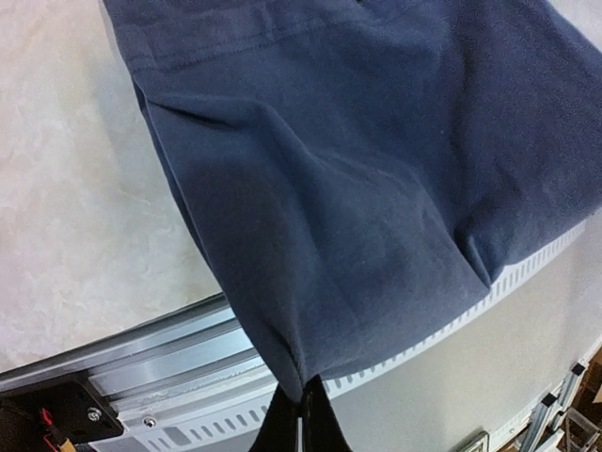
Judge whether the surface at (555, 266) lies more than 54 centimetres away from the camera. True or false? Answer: false
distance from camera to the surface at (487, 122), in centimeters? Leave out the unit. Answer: 18.3
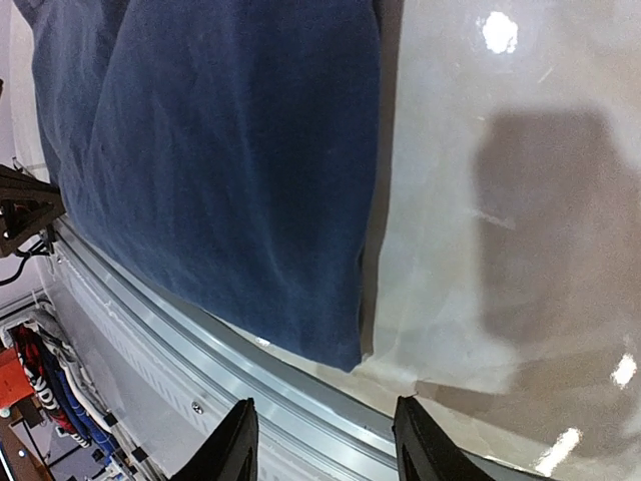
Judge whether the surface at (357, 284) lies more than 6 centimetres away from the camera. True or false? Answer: true
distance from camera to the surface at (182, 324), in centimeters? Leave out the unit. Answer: 17.6
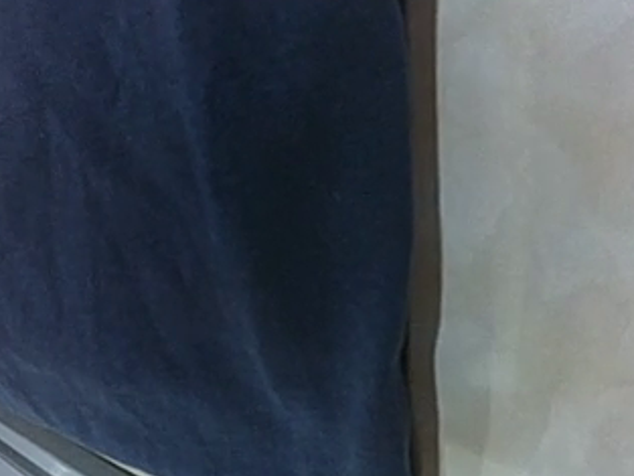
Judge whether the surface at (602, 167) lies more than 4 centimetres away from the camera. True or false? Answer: true
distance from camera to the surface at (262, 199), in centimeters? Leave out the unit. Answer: 11.4
